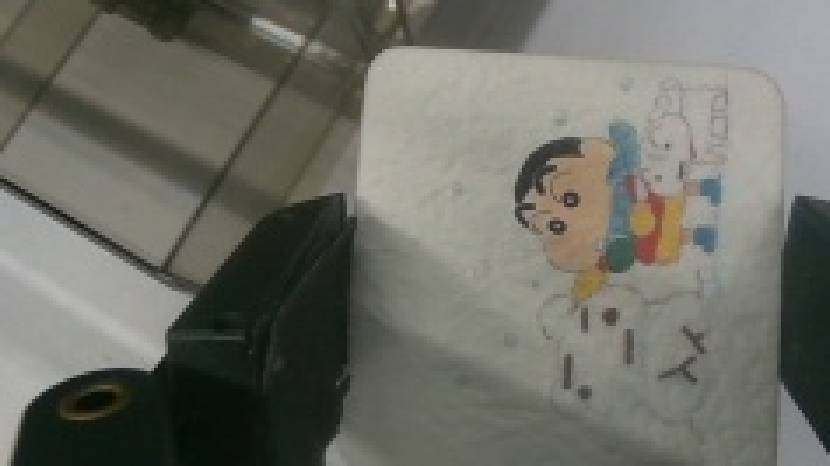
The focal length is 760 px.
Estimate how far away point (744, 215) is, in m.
0.087
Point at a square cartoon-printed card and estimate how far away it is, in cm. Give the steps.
Position in the image: (569, 194)
Opposite edges: (356, 259), (779, 287)
Apparent size = √((779 − 356)² + (287 − 259)²) = 424 px
Physical size ≈ 4.8 cm
Depth = focal length × physical size ÷ apparent size = 760 × 4.8 ÷ 424 = 8.6 cm
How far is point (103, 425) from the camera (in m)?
0.063
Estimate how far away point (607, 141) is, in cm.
8.8
